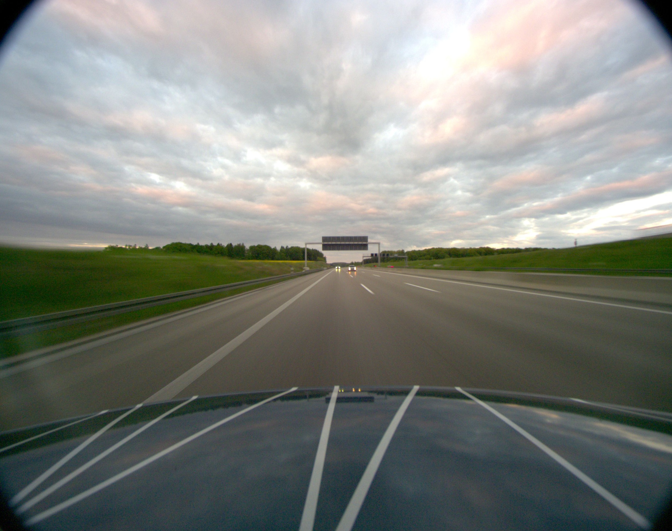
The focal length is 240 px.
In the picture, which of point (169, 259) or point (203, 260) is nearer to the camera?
point (169, 259)

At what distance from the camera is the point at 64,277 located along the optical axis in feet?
27.4

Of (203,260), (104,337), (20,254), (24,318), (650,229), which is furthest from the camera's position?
(650,229)

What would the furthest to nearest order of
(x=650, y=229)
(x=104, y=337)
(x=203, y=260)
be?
1. (x=650, y=229)
2. (x=203, y=260)
3. (x=104, y=337)

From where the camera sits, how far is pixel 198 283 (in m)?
14.1

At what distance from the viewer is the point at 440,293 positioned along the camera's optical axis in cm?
1286

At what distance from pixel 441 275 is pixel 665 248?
25.7 meters

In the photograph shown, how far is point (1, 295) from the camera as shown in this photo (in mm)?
6291

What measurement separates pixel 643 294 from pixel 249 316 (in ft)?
43.6

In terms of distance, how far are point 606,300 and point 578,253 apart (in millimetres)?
36613

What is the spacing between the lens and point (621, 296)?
850 centimetres

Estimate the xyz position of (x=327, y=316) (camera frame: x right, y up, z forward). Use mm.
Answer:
(-310, -1574, 7709)

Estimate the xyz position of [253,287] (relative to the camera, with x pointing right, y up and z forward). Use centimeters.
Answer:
(-615, -140, 1727)

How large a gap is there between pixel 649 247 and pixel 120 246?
50663 mm

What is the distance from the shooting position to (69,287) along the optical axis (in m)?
7.86

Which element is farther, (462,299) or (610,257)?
(610,257)

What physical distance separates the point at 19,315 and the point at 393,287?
16.1m

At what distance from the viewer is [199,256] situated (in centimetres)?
1959

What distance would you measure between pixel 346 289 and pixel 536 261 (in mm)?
41886

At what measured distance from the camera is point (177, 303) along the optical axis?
8.05 meters

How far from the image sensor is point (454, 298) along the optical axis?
10830 mm

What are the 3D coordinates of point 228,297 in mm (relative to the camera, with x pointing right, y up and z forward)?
(-5861, -1557, 12742)

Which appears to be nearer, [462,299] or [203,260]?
[462,299]
